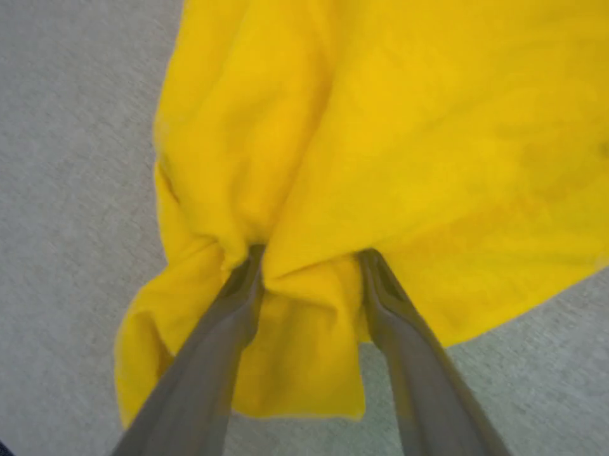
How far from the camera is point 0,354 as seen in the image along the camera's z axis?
0.119 metres

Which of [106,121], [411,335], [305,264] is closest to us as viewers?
[411,335]

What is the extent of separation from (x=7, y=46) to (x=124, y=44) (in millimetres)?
63

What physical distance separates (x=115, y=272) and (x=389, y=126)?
0.111 meters

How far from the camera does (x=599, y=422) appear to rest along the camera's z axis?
0.090 m

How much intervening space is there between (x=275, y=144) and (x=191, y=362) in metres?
0.074

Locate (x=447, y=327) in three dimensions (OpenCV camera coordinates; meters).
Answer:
(0.046, 0.032, 0.100)

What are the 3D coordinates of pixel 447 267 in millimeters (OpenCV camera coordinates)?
(46, 13, 102)

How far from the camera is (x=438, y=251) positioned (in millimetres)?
103

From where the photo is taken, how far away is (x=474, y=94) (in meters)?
0.103

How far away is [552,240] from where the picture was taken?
0.097m

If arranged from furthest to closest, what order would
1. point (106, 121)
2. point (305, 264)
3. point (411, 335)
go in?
point (106, 121) > point (305, 264) > point (411, 335)

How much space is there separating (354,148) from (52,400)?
0.479 ft

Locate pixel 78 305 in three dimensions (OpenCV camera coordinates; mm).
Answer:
(-85, 29, 115)

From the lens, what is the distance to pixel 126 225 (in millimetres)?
115

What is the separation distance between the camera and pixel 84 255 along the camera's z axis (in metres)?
0.117

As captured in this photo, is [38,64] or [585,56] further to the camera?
[38,64]

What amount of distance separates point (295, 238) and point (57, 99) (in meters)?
0.119

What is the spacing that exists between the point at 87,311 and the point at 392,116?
5.11 inches

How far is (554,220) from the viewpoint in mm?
98

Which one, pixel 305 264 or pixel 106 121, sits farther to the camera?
pixel 106 121

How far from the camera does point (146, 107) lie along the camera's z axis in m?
0.120
